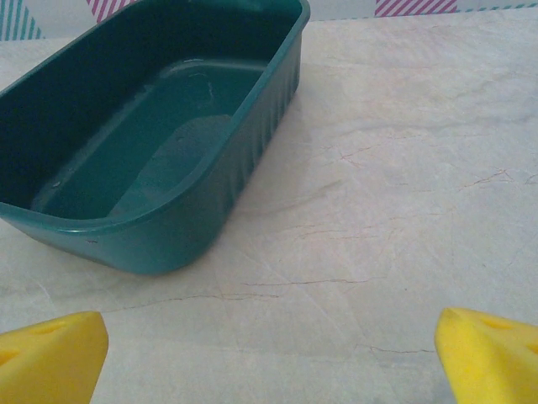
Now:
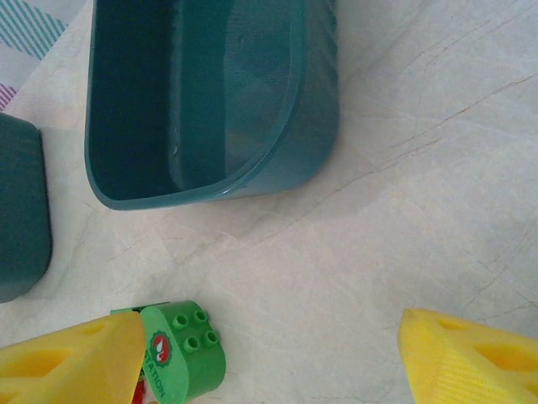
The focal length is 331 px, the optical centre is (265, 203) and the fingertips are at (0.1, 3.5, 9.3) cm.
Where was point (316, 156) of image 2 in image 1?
[178, 254]
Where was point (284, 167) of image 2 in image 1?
[142, 244]
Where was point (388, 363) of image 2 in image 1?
out of view
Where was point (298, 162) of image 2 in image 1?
[158, 248]
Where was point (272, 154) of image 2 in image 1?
[136, 223]
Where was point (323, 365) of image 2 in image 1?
out of view
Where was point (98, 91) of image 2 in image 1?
[22, 90]
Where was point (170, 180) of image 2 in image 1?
[29, 203]
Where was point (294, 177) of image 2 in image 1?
[148, 262]
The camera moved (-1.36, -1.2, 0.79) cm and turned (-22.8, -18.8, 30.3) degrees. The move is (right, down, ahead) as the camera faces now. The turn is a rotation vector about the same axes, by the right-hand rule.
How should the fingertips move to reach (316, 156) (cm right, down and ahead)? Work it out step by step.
In image 1: (178, 254)
Lens distortion: small
Corrected for the turn = (178, 254) rotated by (22.8, 18.8, -30.3) degrees = (287, 134)
Parallax in x = 287 - 316 = -29 px
Pixels from centre = 287 - 265 = 22 px
Depth = (focal length * move right - pixels from centre * move ahead) / parallax = (331 * (-1.36) - 22 * 0.79) / (-29) = (-450.16 - 17.38) / (-29) = -467.54 / (-29) = 16.1 cm
Right of the camera = (x - centre x) * depth / focal length = (316 - 265) * 16.1 / 331 = 2.5 cm
Down from the camera = (y - centre y) * depth / focal length = (156 - 203) * 16.1 / 331 = -2.3 cm
From the fingertips = (right, down, depth) - fingertips = (2.5, -2.3, 16.1) - (0.1, 3.5, 9.3) = (2.4, -5.8, 6.8) cm
Would the fingertips close on that exact spot? no
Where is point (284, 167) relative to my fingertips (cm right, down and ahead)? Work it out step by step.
In image 1: (142, 244)
Lens distortion: small
Corrected for the turn = (142, 244) rotated by (22.8, 18.8, -30.3) degrees = (253, 143)
Parallax in x = 253 - 284 = -31 px
Pixels from centre = 253 - 265 = -12 px
Depth = (focal length * move right - pixels from centre * move ahead) / parallax = (331 * (-1.36) - (-12) * 0.79) / (-31) = (-450.16 - (-9.48)) / (-31) = -440.68 / (-31) = 14.2 cm
Right of the camera = (x - centre x) * depth / focal length = (284 - 265) * 14.2 / 331 = 0.8 cm
Down from the camera = (y - centre y) * depth / focal length = (167 - 203) * 14.2 / 331 = -1.5 cm
From the fingertips = (right, down, depth) - fingertips = (0.8, -1.5, 14.2) - (0.1, 3.5, 9.3) = (0.7, -5.0, 4.9) cm
Would the fingertips close on that exact spot? no
